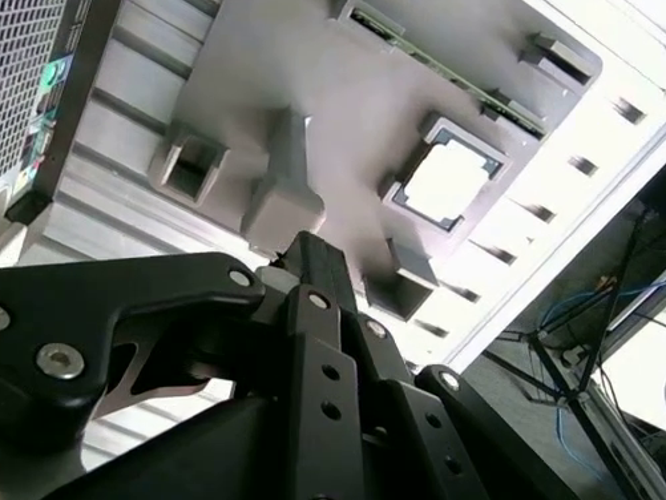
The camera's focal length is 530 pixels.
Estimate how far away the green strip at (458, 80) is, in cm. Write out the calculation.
True size ≈ 13.5 cm
Edges: (352, 12), (544, 135)
Size in the image = √((544 − 352)² + (135 − 12)²) = 228 px
Distance = focal length × true size ÷ size in the image = 530 × 13.5 ÷ 228 = 31.4 cm
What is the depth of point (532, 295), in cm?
40.7
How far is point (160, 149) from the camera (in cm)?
35.0
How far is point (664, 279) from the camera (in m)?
1.056
